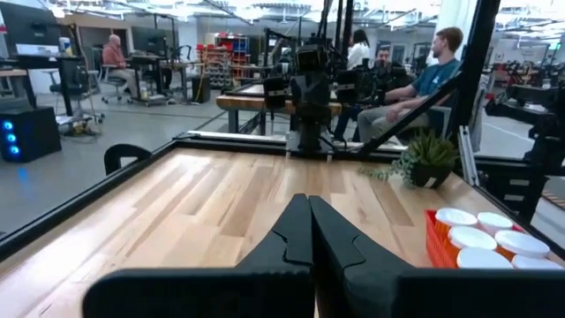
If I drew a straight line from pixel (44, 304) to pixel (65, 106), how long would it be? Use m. Roughly 4.91m.
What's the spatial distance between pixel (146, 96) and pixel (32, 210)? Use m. Roughly 3.15m.
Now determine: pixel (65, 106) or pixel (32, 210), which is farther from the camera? Pixel (65, 106).
